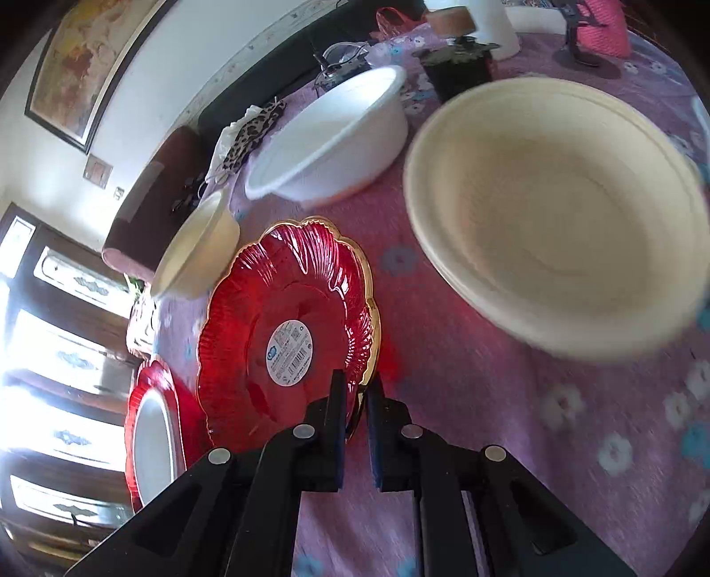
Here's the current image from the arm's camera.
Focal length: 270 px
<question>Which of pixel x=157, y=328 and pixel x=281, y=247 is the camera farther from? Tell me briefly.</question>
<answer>Pixel x=157, y=328, by depth.</answer>
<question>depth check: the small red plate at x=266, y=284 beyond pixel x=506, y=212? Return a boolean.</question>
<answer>True</answer>
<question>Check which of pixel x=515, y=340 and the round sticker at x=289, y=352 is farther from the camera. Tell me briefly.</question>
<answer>The round sticker at x=289, y=352, by depth.</answer>
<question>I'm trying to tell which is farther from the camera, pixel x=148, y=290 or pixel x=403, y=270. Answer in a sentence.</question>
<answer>Pixel x=148, y=290 is further.</answer>
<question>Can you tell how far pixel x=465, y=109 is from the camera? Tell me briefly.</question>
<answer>107 mm, roughly.</answer>
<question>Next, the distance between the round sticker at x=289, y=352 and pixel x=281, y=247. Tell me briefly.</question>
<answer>Around 69 mm.</answer>
